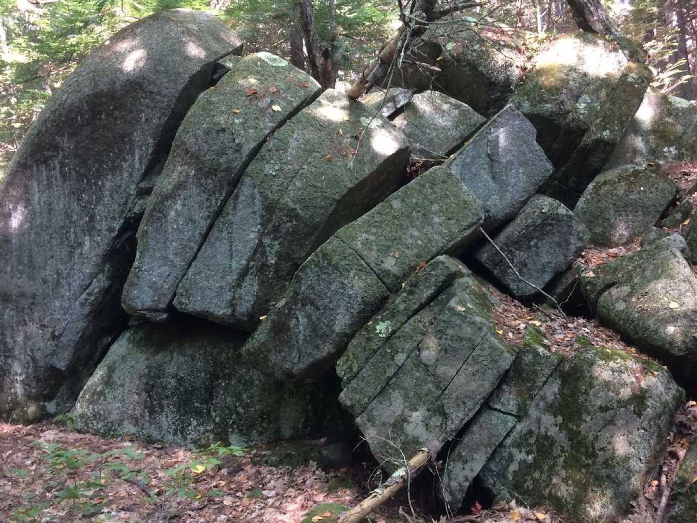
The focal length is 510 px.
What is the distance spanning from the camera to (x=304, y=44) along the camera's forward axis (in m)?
10.4

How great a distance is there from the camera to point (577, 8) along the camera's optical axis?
9107 mm

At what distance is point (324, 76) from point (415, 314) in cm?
583

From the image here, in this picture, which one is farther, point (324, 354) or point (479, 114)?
point (479, 114)

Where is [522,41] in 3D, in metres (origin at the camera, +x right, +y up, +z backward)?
(3.16, 4.00, -9.21)

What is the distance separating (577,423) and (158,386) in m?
5.57

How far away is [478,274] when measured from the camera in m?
7.15

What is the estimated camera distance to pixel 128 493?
19.7 feet

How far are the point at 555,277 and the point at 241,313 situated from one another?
14.1 feet

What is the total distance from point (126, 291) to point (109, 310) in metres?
1.29

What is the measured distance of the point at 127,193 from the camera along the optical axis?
8124mm

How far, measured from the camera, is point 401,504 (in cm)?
549

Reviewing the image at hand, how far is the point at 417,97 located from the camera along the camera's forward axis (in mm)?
8599

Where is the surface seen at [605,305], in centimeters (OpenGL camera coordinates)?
(312, -53, -632)

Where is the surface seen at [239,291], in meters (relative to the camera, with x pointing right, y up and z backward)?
(-1.49, -0.40, -6.93)

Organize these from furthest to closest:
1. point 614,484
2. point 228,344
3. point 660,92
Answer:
1. point 660,92
2. point 228,344
3. point 614,484

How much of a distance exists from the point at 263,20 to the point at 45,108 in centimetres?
457

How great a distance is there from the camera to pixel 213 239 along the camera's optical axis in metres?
7.15

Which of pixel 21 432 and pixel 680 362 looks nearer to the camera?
pixel 680 362

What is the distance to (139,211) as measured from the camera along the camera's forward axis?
26.6ft

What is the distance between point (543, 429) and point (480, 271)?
237 cm

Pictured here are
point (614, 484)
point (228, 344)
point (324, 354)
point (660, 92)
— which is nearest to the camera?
point (614, 484)
